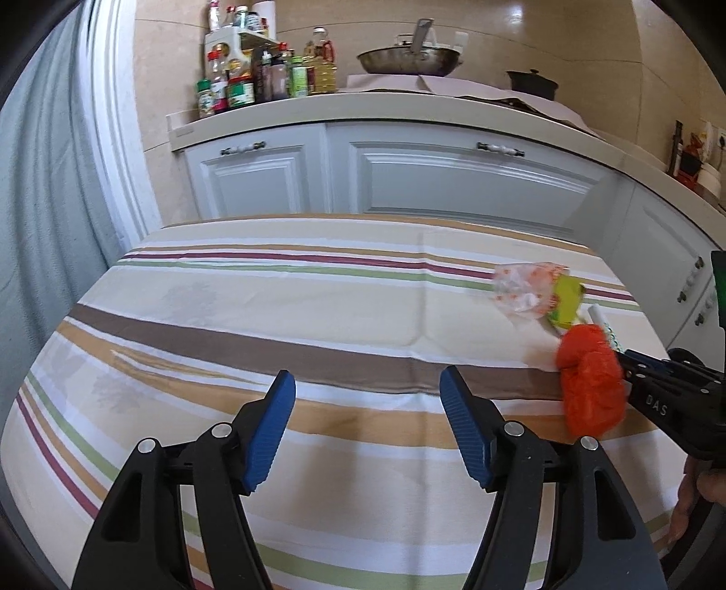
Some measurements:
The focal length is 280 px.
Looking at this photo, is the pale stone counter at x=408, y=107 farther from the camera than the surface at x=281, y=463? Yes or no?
yes
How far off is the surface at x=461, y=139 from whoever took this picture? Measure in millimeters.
It's roughly 509 mm from the lens.
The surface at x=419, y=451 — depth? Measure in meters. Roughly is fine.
Looks like 0.14 m.
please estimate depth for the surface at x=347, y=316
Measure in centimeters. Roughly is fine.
The depth is 22 cm.
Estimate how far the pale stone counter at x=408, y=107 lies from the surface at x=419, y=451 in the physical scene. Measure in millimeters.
~592 mm
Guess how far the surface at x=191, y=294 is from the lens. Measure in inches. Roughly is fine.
It's about 10 in away.
